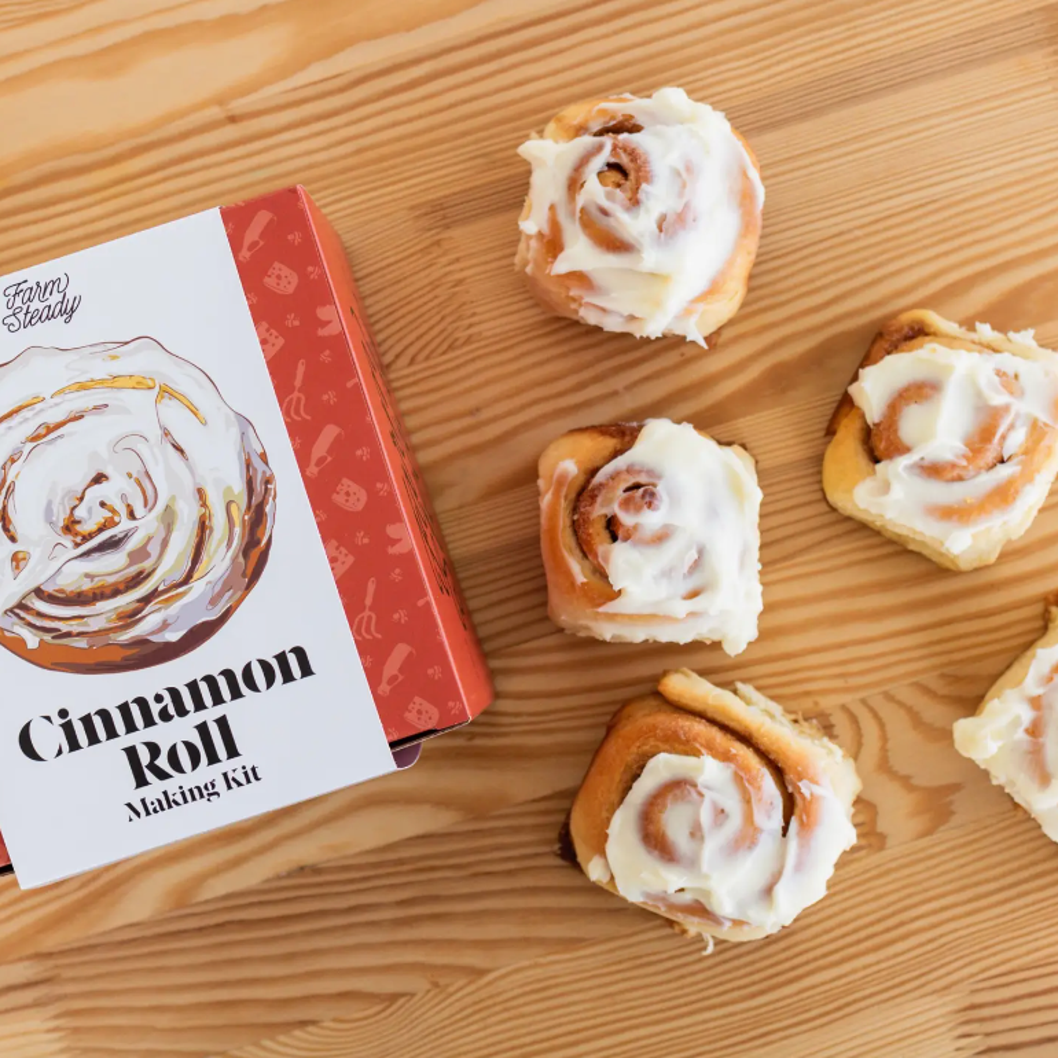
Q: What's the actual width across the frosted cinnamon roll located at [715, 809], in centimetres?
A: 8.7 centimetres
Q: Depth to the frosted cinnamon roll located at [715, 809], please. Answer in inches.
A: 16.7 inches
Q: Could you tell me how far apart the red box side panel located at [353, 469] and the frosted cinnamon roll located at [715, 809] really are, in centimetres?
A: 15.7 centimetres
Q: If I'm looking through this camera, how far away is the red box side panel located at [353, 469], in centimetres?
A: 37.1 centimetres
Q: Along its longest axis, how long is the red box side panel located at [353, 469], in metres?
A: 0.150 metres
